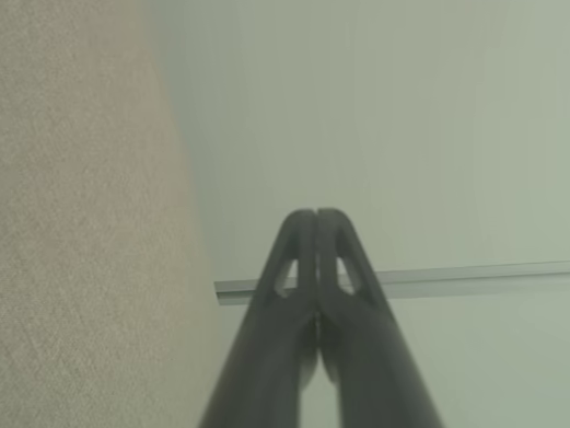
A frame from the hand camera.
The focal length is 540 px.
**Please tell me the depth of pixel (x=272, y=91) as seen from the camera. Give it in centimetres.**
~65.1 centimetres.

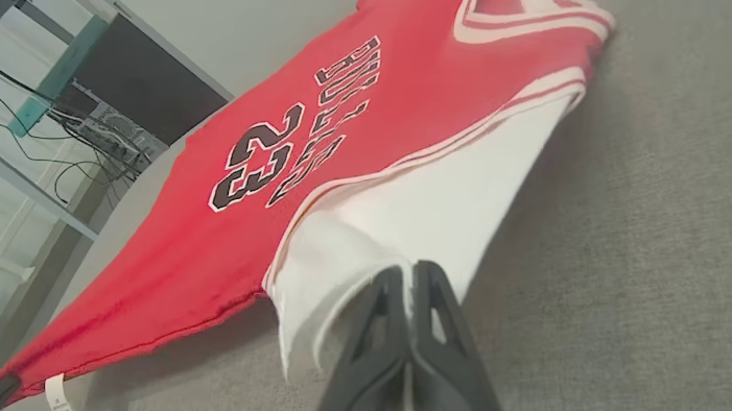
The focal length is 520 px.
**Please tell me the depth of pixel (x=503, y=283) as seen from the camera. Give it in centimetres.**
~18.7 centimetres.

